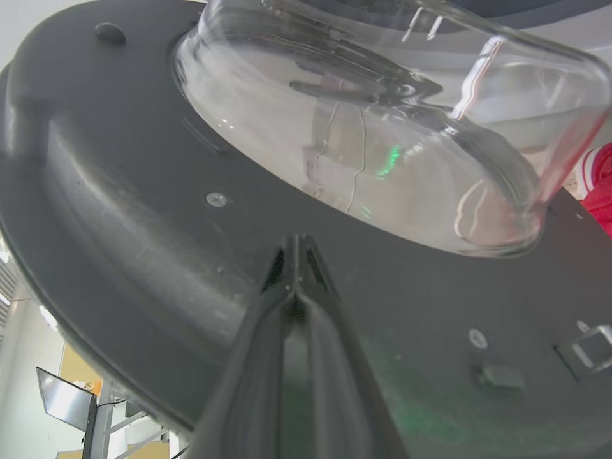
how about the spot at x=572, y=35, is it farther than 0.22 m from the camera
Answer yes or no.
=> yes
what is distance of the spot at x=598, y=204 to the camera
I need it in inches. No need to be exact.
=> Its depth is about 15 in.
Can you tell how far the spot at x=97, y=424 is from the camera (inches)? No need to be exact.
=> Estimated at 46 in.
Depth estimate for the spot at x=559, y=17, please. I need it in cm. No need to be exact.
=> Around 27 cm.
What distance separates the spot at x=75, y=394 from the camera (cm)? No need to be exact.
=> It's roughly 123 cm from the lens.
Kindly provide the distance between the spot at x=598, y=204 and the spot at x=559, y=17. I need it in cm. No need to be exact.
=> About 23 cm apart.
